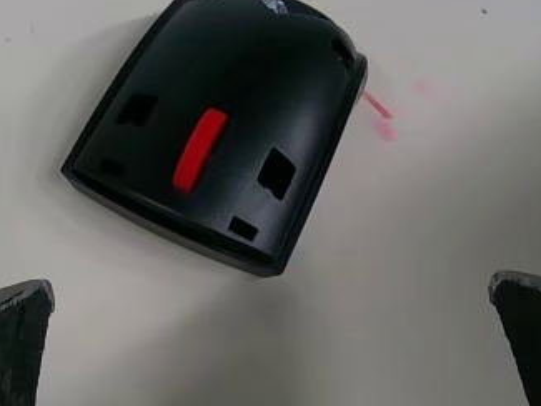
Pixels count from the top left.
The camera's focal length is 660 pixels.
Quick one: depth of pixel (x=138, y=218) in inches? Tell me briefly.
In camera coordinates, pixel (x=138, y=218) has a depth of 5.9 inches.
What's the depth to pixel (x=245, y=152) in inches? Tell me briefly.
In this image, the depth of pixel (x=245, y=152) is roughly 6.0 inches.
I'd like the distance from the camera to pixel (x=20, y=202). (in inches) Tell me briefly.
Pixel (x=20, y=202) lies at roughly 6.2 inches from the camera.
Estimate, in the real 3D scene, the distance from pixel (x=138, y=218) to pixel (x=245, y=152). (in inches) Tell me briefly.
The vector from pixel (x=138, y=218) to pixel (x=245, y=152) has a length of 1.1 inches.
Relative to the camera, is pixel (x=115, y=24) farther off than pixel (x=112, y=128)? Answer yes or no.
yes
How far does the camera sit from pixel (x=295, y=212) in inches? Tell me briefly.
Seen from the camera, pixel (x=295, y=212) lies at a depth of 6.2 inches.
